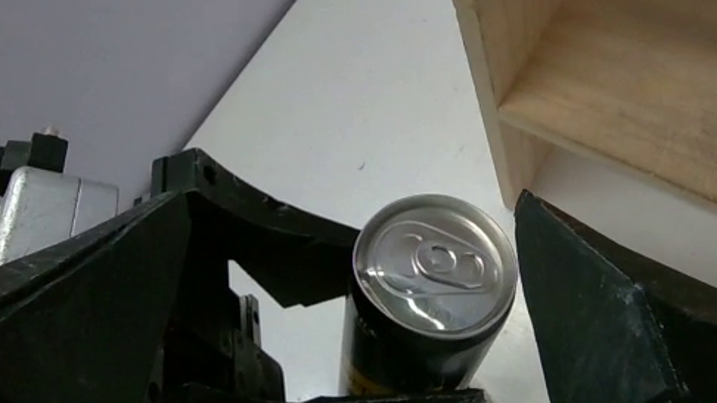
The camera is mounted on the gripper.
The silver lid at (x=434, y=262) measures 0.053 metres across.
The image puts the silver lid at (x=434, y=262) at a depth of 0.189 metres.
